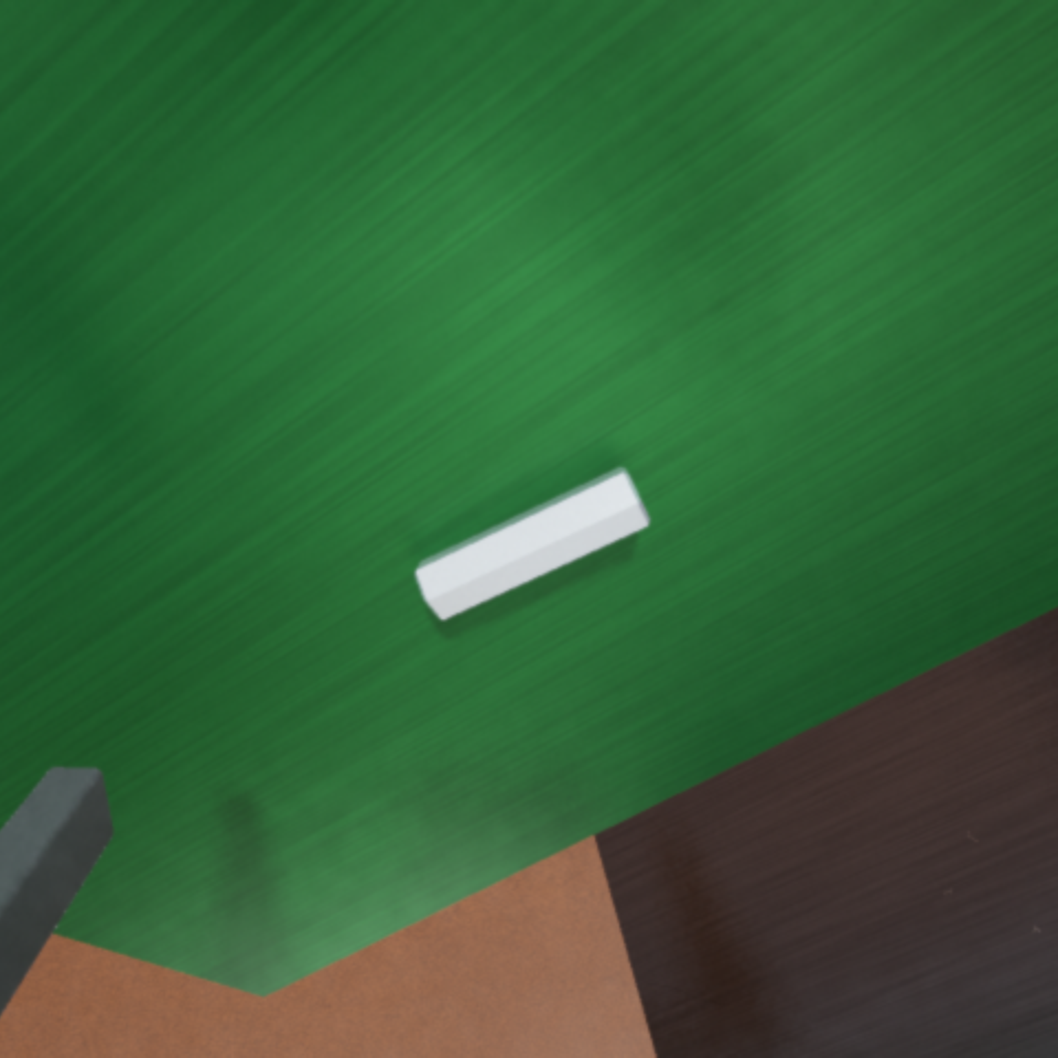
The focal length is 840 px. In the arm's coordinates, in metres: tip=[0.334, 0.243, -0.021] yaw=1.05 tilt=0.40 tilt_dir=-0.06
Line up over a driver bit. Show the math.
Driver bit: pixel (532, 543)
Where the gripper would land: (530, 568)
Error right in the picture ≈ 0.000 m
Error up in the picture ≈ 0.004 m
Picture right, in the arm's axes = (cos(yaw), sin(yaw)) = (cos(1.05), sin(1.05)) = (0.498, 0.867)
Picture up, in the arm's axes = (-sin(yaw), cos(yaw)) = (-0.867, 0.498)
Move = error right × picture right + error up × picture up = 0.000 × (0.498, 0.867) + 0.004 × (-0.867, 0.498) = (-0.003, 0.002) m
Goal = tip + move = (0.334, 0.243) + (-0.003, 0.002) = (0.331, 0.245) m
Length of the move = √((-0.003)² + 0.002²) = 0.004 m
Already lined up (within 0.02 m)? 0.004 < 0.02, so yes
